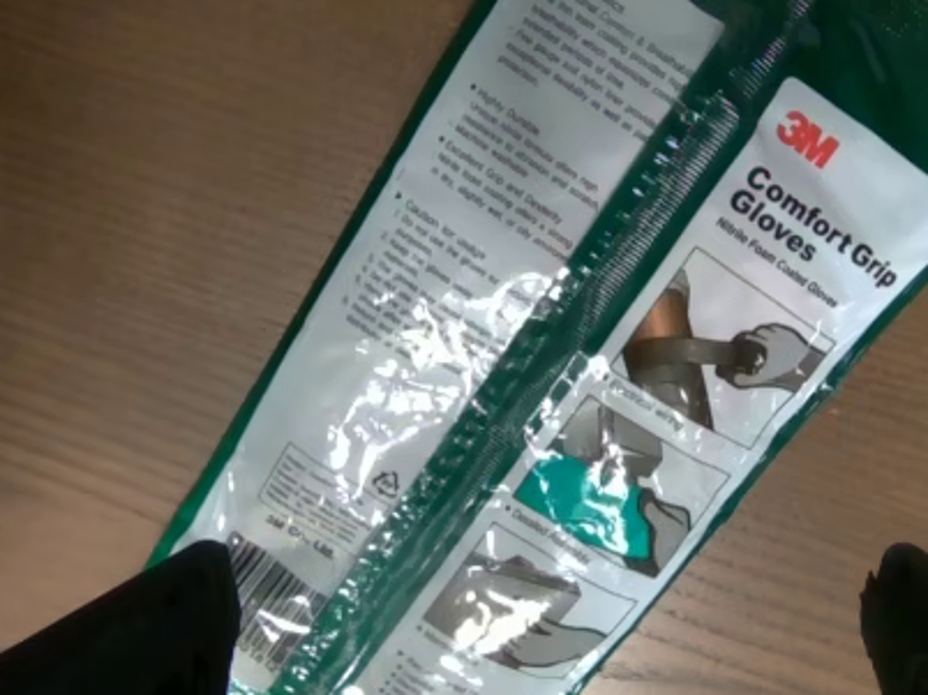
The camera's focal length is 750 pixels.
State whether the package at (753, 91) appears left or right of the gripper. My answer: right.
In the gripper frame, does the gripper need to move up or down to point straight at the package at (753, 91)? It's up.
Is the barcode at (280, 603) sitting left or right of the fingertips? Pretty sure it's left.
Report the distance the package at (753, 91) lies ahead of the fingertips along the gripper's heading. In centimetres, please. 11.4 cm or so.
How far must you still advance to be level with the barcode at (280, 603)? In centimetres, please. It's 9.3 cm.
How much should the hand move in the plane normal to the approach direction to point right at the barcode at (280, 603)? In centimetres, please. Shift 7.9 cm left and 10.3 cm down.
